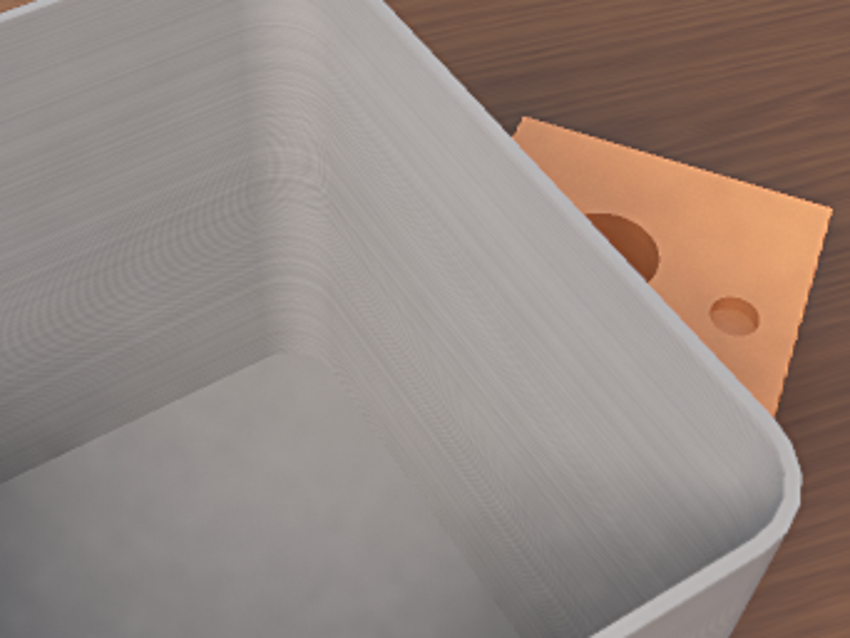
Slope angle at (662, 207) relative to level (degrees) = 0
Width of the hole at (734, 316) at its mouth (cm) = 1.3
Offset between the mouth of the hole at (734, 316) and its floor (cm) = 0.5
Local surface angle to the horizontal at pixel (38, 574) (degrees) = 0
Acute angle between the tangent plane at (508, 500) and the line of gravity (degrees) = 0
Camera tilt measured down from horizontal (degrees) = 53
